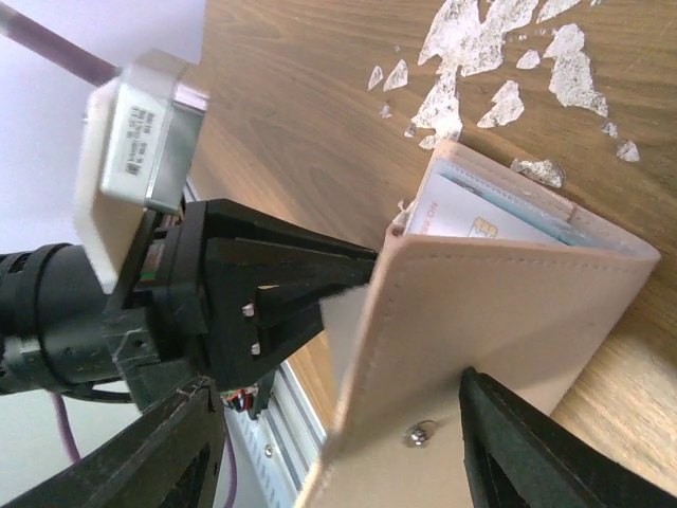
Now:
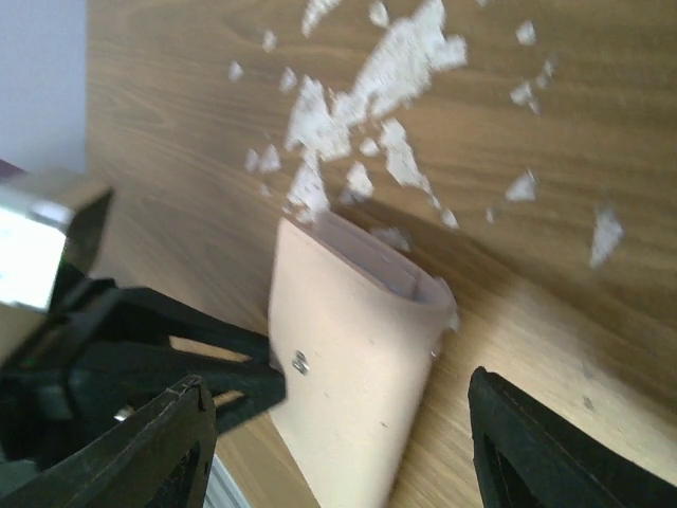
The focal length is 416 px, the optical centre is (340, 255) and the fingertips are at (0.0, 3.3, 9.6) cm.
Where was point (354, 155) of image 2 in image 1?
[507, 69]
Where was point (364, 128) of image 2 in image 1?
[525, 35]
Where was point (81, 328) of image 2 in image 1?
[186, 239]
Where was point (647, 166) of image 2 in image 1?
out of view
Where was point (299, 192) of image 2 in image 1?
[428, 114]
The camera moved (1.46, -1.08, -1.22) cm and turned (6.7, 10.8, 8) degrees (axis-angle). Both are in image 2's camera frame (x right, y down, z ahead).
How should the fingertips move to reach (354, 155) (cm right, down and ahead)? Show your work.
In image 1: (507, 69)
Lens distortion: small
With the camera's turn undone = (507, 69) rotated by (-6.7, -10.8, -8) degrees = (395, 118)
Shift in x = 395 - 354 = 41 px
Pixels from centre = 395 - 340 = 55 px
Depth = (focal length * move right - pixels from centre * move ahead) / shift = (416 * 1.46 - 55 * (-1.22)) / 41 = (607.36 - (-67.1)) / 41 = 674.46 / 41 = 16.5 cm
Right of the camera = (x - centre x) * depth / focal length = (354 - 340) * 16.5 / 416 = 0.6 cm
Down from the camera = (y - centre y) * depth / focal length = (155 - 255) * 16.5 / 416 = -4.0 cm
Offset = (right, down, depth) - fingertips = (0.6, -4.0, 16.5) - (0.0, 3.3, 9.6) = (0.6, -7.3, 6.9) cm
Between the fingers? no
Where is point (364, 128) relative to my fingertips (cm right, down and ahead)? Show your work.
In image 1: (525, 35)
Lens distortion: small
With the camera's turn undone = (525, 35) rotated by (-6.7, -10.8, -8) degrees = (405, 88)
Shift in x = 405 - 364 = 41 px
Pixels from centre = 405 - 340 = 65 px
Depth = (focal length * move right - pixels from centre * move ahead) / shift = (416 * 1.46 - 65 * (-1.22)) / 41 = (607.36 - (-79.3)) / 41 = 686.66 / 41 = 16.7 cm
Right of the camera = (x - centre x) * depth / focal length = (364 - 340) * 16.7 / 416 = 1.0 cm
Down from the camera = (y - centre y) * depth / focal length = (128 - 255) * 16.7 / 416 = -5.1 cm
Offset = (right, down, depth) - fingertips = (1.0, -5.1, 16.7) - (0.0, 3.3, 9.6) = (1.0, -8.4, 7.1) cm
Between the fingers? no
